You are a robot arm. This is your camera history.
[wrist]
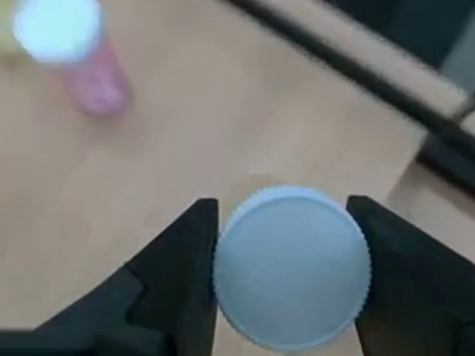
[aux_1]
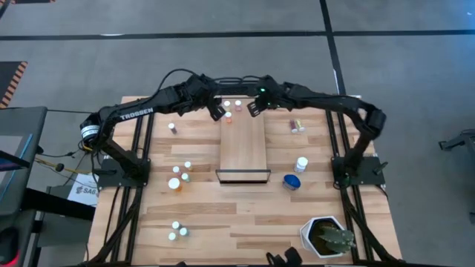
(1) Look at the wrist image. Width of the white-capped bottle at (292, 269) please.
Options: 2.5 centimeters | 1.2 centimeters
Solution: 2.5 centimeters
